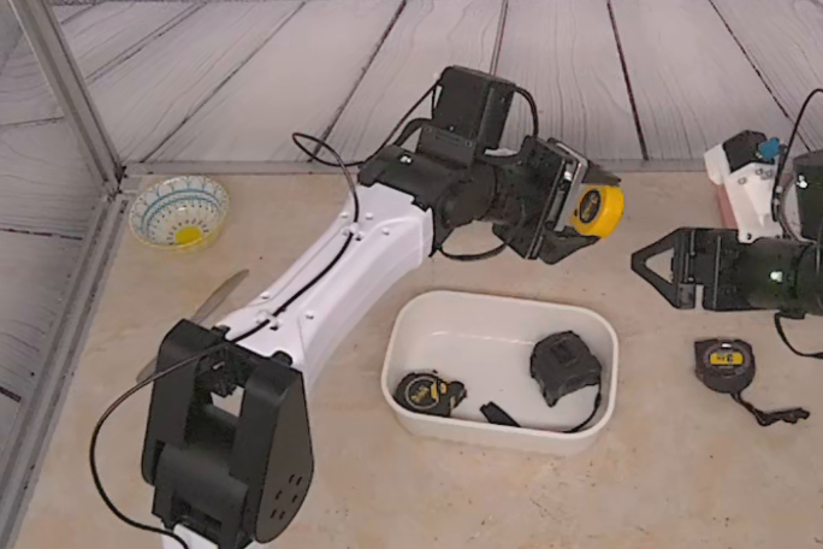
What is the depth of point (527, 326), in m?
1.015
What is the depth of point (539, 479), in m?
0.947
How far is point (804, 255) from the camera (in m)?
0.688
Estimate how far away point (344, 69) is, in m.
1.163
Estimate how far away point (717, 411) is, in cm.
99.3
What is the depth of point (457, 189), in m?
0.697
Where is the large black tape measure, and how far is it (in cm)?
(560, 365), 99.4 cm
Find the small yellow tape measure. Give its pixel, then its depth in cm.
(598, 211), 86.3 cm
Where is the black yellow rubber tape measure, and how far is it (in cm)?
(427, 391), 97.6 cm
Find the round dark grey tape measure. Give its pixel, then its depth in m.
(726, 366), 0.993 m
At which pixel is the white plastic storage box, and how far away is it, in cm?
(485, 342), 105.5 cm
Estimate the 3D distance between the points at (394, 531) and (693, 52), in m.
0.676
